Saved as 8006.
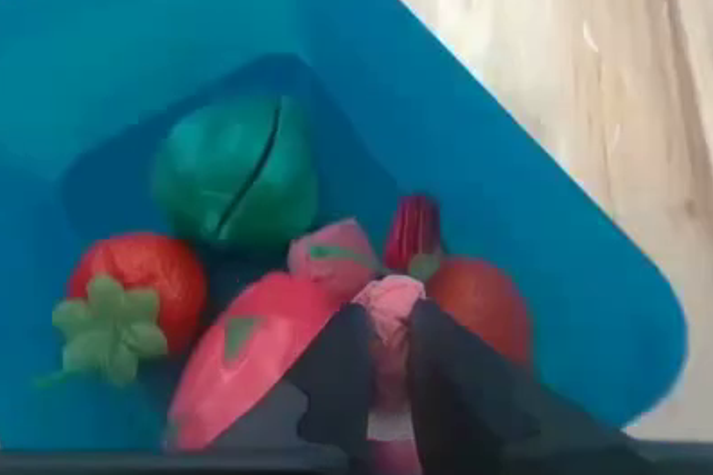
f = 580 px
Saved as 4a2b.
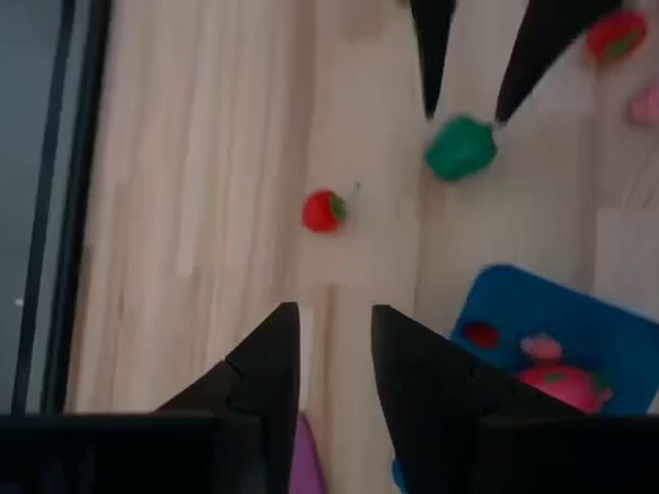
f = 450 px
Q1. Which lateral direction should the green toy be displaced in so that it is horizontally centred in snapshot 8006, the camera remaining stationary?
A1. right

